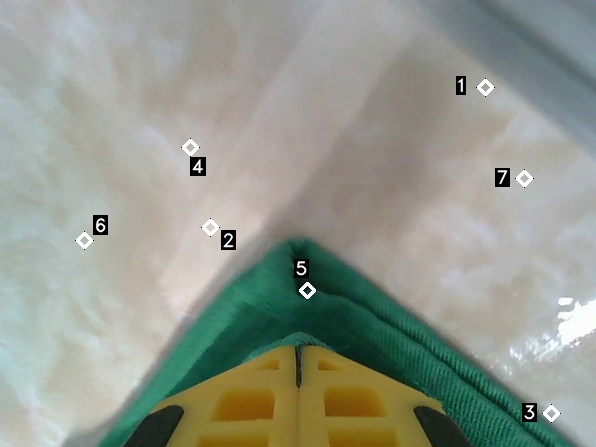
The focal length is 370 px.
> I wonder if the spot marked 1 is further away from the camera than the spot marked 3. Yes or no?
no
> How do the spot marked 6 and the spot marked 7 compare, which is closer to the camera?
spot marked 7
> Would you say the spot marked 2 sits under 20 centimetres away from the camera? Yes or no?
yes
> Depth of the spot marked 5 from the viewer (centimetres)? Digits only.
11.9
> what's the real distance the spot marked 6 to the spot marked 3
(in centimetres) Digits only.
17.9
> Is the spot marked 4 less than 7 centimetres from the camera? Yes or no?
no
